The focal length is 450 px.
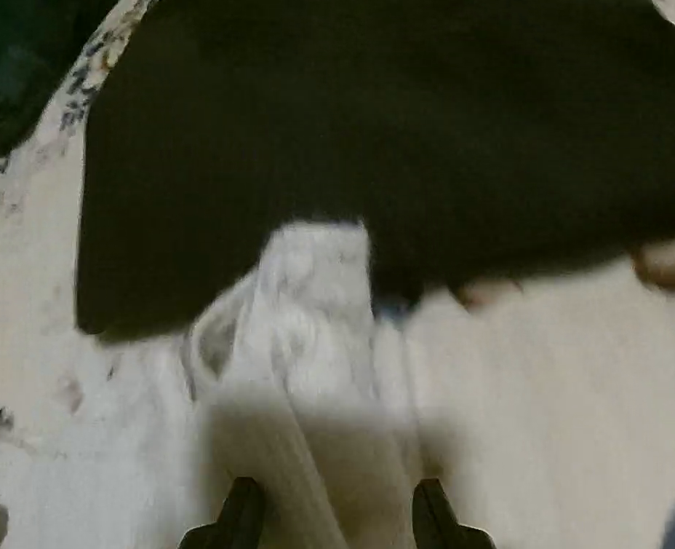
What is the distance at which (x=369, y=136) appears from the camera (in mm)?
163

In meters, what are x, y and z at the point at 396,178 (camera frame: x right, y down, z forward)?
(0.021, -0.035, 0.158)

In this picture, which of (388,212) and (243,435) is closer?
(243,435)

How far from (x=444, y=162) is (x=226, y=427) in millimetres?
115

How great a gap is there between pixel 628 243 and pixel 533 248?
3.8cm

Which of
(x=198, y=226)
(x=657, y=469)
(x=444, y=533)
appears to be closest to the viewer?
(x=444, y=533)

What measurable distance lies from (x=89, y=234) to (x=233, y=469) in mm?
140

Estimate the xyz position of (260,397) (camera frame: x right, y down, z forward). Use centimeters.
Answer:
(-2.1, 3.2, 11.5)

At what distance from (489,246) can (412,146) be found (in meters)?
0.04

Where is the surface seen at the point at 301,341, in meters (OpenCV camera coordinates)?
(-0.010, 0.018, 0.122)

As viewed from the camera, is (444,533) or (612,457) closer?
(444,533)

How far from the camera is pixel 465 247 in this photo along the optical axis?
0.503ft

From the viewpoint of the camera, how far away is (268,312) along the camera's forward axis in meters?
0.13

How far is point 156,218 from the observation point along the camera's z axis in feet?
0.59

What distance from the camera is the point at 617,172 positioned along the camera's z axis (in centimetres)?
14.0

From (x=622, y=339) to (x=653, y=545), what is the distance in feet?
0.24

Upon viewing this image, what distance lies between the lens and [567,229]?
0.476ft

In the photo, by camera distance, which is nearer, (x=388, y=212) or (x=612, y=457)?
(x=612, y=457)

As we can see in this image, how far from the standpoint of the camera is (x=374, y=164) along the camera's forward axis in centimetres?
16.1

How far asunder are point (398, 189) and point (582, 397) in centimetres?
9.5

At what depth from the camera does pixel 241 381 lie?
11.9 cm

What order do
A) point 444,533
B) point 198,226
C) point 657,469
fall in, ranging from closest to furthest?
1. point 444,533
2. point 657,469
3. point 198,226

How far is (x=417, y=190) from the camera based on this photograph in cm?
15.6
